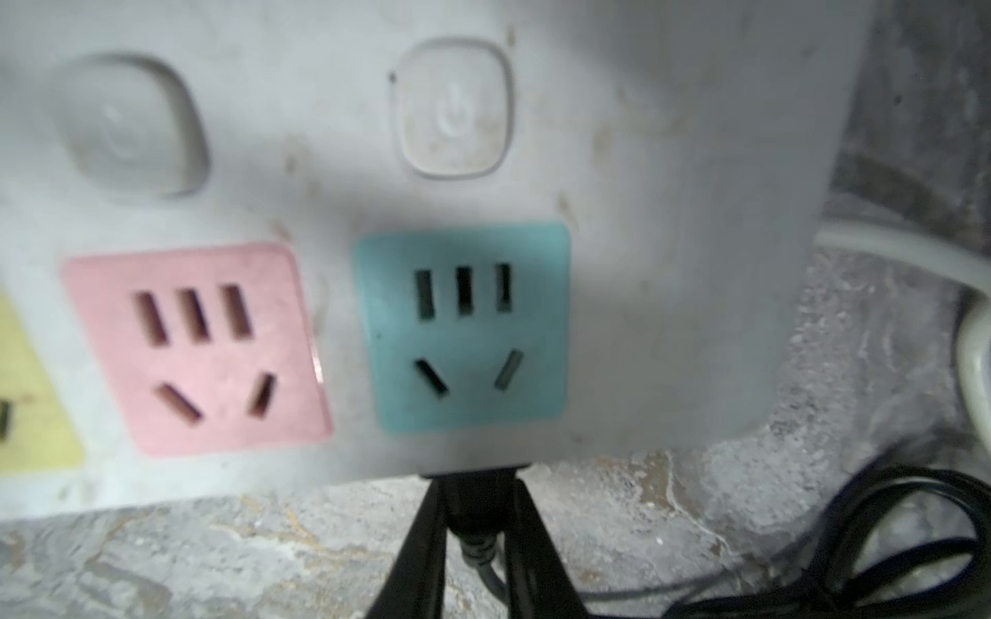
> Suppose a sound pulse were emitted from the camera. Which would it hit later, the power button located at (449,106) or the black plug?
The black plug.
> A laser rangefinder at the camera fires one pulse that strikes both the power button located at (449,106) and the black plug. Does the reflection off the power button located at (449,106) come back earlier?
Yes.
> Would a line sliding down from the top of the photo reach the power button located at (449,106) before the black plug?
Yes.
